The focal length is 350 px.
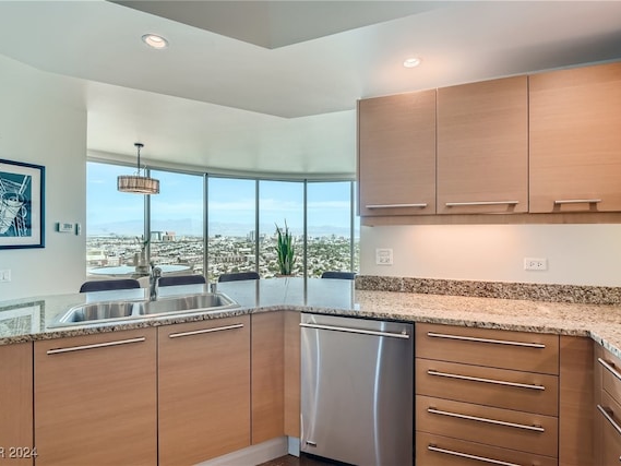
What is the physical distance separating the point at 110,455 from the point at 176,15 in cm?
198

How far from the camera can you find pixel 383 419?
179 cm

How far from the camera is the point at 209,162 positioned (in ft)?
19.1

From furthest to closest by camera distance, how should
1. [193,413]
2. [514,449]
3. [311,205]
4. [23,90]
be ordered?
1. [311,205]
2. [23,90]
3. [193,413]
4. [514,449]

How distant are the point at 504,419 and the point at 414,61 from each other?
6.14 feet

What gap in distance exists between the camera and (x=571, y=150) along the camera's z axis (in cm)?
174

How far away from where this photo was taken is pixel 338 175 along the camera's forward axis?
6.74 m

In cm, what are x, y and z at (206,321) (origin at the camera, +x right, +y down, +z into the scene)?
(-53, 46, 183)

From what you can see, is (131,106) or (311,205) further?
(311,205)

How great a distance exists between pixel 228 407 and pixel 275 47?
1.89 metres

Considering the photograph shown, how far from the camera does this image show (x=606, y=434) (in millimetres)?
1286

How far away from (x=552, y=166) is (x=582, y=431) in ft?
4.09

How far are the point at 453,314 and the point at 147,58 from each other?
2.13 m

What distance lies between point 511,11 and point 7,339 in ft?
8.04

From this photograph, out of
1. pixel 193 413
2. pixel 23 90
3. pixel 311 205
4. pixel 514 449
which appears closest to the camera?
pixel 514 449

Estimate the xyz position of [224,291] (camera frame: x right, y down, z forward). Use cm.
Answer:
(-60, 41, 248)

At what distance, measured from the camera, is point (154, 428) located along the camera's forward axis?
1.72 meters

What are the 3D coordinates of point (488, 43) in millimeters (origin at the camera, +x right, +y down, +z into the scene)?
(898, -957, 1720)

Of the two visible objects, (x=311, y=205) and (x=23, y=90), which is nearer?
(x=23, y=90)

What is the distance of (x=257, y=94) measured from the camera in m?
2.42

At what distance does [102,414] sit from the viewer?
1.61 m

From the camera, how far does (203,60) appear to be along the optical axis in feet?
6.47

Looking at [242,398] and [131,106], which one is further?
[131,106]
